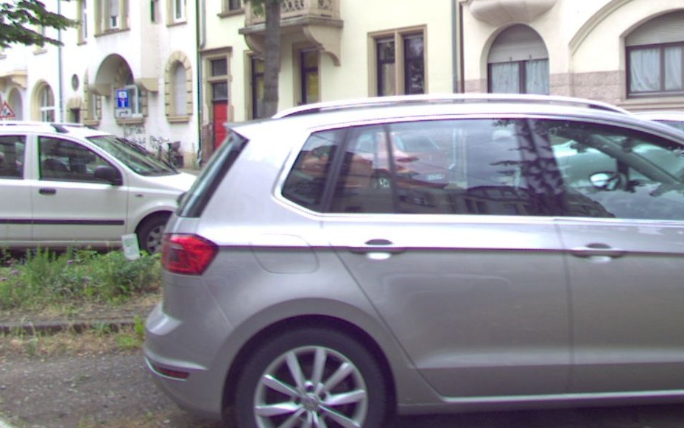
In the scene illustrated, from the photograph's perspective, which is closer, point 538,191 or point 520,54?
point 538,191

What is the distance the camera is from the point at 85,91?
34.2 metres

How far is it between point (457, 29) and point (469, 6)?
35.1 inches

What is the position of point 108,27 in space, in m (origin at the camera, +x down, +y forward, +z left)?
(-7.53, 31.07, 9.57)

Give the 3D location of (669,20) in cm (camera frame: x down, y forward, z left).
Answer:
(-389, 1434, -684)

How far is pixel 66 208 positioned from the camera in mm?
8224

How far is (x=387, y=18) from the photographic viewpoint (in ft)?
65.5

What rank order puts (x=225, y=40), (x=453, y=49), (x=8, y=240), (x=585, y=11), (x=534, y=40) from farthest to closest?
1. (x=225, y=40)
2. (x=453, y=49)
3. (x=534, y=40)
4. (x=585, y=11)
5. (x=8, y=240)

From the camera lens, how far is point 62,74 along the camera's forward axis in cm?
3592

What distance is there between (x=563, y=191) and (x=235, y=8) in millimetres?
24382

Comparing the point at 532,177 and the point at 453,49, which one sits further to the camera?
the point at 453,49

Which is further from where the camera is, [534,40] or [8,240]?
[534,40]

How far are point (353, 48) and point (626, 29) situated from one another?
336 inches

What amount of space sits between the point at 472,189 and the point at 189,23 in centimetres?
2477

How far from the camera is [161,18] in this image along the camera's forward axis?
28905 millimetres

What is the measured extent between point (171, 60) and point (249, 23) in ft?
22.1

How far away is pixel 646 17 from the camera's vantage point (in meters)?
14.5

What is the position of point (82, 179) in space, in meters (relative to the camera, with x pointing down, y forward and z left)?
(-0.39, 8.26, 2.74)

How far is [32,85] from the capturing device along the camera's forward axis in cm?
3862

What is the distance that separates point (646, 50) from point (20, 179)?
1233 cm

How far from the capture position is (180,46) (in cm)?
2805

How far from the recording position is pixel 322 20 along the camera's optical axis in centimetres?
2081

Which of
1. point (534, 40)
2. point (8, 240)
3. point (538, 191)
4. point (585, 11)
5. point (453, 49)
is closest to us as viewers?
point (538, 191)
